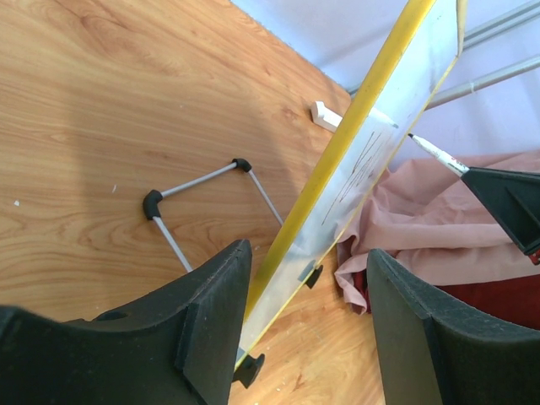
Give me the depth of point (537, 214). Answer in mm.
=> Its depth is about 276 millimeters.
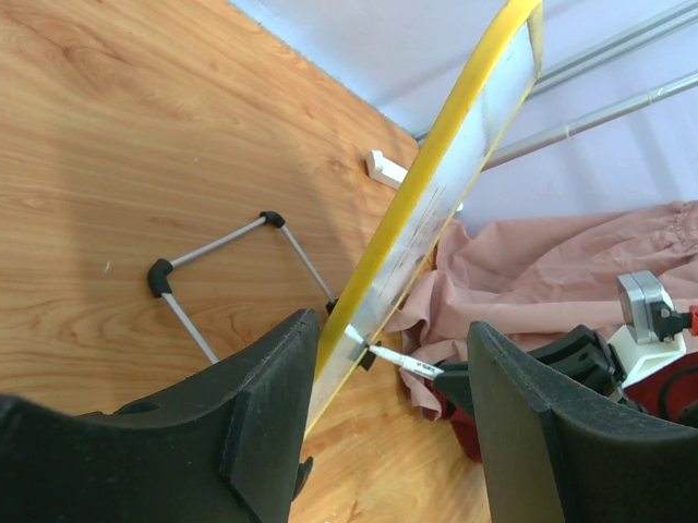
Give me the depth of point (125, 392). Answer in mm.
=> Its depth is about 261 millimeters.
